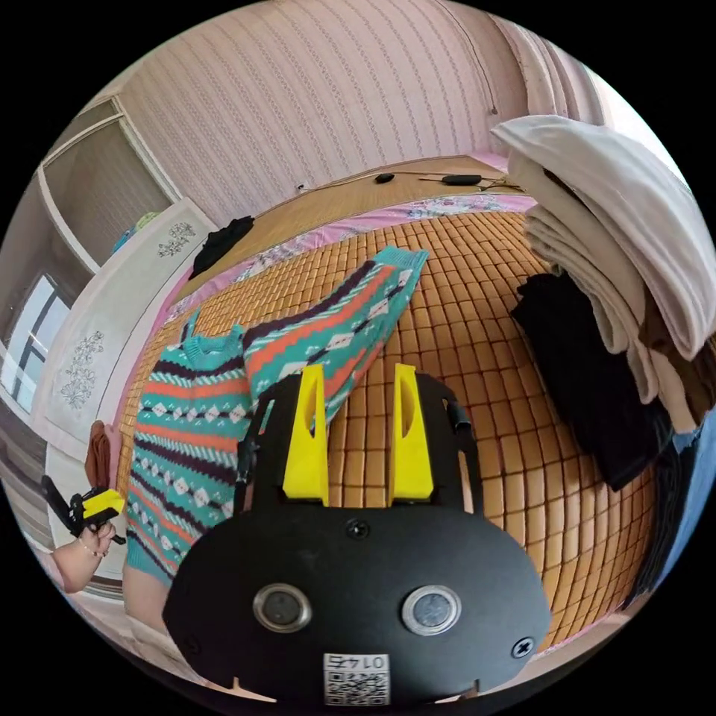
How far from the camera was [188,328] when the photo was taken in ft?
2.00

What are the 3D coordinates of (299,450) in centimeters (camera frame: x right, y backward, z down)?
(-2.1, -7.1, 3.1)

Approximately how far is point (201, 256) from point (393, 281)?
1.32 metres

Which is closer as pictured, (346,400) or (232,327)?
(346,400)

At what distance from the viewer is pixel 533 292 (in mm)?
177

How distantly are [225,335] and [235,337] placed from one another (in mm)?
95

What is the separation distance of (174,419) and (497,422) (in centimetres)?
58.6

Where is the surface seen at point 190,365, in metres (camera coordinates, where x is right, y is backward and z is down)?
(-0.399, -0.408, -0.001)

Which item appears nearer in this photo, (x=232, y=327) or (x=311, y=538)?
(x=311, y=538)

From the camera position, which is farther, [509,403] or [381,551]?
[509,403]

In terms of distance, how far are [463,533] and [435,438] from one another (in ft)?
0.12

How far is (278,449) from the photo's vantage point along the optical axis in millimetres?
71

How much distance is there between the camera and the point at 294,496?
0.189ft

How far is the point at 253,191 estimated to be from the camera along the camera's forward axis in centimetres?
102.1

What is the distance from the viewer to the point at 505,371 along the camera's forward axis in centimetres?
20.9

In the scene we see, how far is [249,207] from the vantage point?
1115 millimetres

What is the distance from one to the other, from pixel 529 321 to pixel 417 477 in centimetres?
22.8

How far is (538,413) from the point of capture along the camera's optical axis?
0.565 ft

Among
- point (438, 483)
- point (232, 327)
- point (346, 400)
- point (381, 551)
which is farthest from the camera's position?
point (232, 327)

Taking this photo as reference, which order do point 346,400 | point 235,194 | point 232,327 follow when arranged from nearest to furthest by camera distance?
point 346,400, point 232,327, point 235,194

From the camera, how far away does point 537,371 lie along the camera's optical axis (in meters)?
0.19

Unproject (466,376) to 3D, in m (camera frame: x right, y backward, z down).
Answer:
(0.128, -0.225, 0.013)
